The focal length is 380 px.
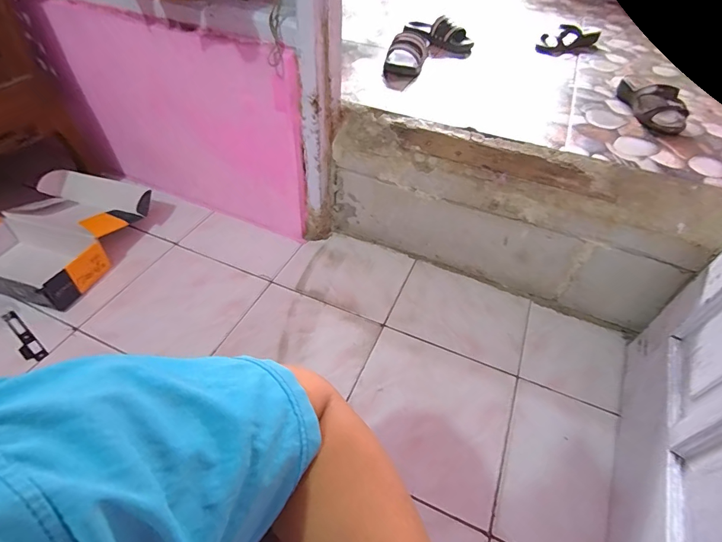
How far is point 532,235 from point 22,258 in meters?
1.27

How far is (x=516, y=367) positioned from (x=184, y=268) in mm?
826

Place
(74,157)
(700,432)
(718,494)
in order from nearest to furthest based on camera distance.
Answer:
(718,494)
(700,432)
(74,157)

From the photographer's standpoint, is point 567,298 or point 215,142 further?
point 215,142

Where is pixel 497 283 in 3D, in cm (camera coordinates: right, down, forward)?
(34.3, 3.2, 95.9)

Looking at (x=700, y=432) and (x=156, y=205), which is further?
(x=156, y=205)

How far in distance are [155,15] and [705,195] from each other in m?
1.18

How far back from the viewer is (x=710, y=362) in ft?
1.85

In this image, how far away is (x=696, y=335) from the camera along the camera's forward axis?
0.62 metres

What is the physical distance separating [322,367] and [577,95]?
3.067 ft

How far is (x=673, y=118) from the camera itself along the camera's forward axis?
85.1 centimetres

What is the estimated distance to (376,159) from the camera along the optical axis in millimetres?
888

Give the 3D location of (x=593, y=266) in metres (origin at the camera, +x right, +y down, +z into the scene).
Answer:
(0.502, -0.010, 0.825)

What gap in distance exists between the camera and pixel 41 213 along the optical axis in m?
1.01

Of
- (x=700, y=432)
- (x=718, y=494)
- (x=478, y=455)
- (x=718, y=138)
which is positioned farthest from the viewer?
(x=718, y=138)

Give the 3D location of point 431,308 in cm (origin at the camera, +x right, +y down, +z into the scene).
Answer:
(16.7, 8.9, 89.8)

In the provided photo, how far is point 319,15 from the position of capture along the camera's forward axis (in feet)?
2.23

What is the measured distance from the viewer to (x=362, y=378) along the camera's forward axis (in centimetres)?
78.2

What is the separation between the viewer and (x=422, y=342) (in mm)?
835

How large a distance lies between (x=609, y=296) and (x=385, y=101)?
0.70m

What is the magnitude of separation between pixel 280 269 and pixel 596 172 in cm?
73.4

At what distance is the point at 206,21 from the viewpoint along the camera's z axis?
0.76 metres

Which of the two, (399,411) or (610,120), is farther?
(610,120)
